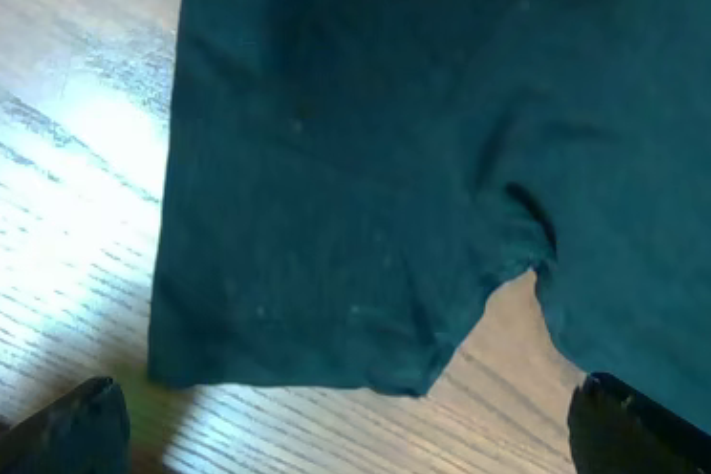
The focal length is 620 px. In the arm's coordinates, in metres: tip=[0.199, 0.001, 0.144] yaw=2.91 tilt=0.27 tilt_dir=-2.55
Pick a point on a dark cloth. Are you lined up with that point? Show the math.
Dark cloth: pixel (564, 60)
Spot straight below the gripper: (275, 174)
Offset right in the picture ≈ 0.116 m
Offset up in the picture ≈ 0.043 m
Picture right, in the arm's axes = (cos(yaw), sin(yaw)) = (cos(2.91), sin(2.91)) = (-0.973, 0.230)
Picture up, in the arm's axes = (-sin(yaw), cos(yaw)) = (-0.230, -0.973)
Move = offset right × picture right + offset up × picture up = 0.116 × (-0.973, 0.230) + 0.043 × (-0.230, -0.973) = (-0.123, -0.015) m
Goal = tip + move = (0.199, 0.001) + (-0.123, -0.015) = (0.076, -0.014) m
Length of the move = √((-0.123)² + (-0.015)²) = 0.124 m
Lined up (within 0.02 m)? 0.124 ≥ 0.02, so no
